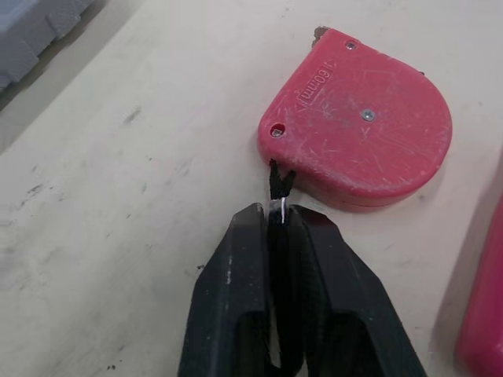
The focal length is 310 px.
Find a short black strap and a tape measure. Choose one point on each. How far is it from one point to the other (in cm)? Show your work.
Short black strap: pixel (279, 183), depth ≈ 9.9 cm
Tape measure: pixel (361, 150), depth ≈ 9.4 cm
Offset across the image ≈ 2.7 cm
Depth offset = 9.9 − 9.4 = 0.5 cm
Total distance = √(offset across the image² + depth offset²) = √(2.7² + 0.5²) = 2.7 cm
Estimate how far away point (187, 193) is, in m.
0.104
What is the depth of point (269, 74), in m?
0.123
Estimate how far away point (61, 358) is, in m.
0.085
